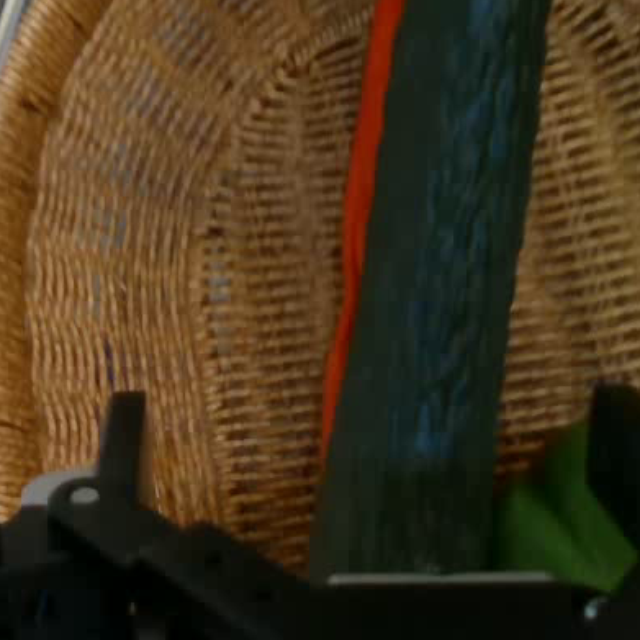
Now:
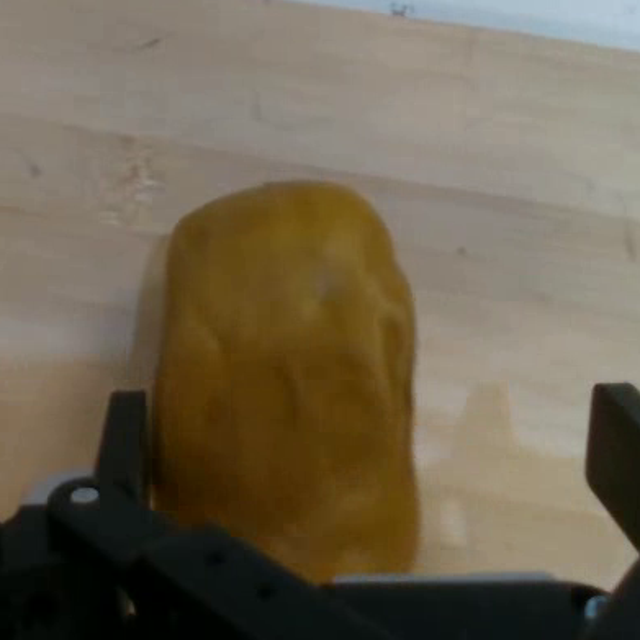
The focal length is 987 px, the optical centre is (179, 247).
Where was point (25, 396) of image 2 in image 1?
out of view
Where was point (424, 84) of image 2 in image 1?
out of view
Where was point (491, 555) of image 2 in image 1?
out of view
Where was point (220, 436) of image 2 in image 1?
out of view
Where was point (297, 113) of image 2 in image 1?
out of view
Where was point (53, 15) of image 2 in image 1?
out of view
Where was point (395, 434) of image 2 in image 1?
out of view
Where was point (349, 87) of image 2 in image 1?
out of view
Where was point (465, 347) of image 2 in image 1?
out of view
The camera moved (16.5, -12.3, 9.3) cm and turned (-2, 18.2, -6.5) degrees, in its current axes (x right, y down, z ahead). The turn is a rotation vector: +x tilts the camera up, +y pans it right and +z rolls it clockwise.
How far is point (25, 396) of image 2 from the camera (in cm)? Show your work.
Same point in image 1: out of view, so can't triangulate
Estimated depth ≈ 24.4 cm
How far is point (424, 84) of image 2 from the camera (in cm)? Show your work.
Same point in image 1: out of view, so can't triangulate
Estimated depth ≈ 25.9 cm
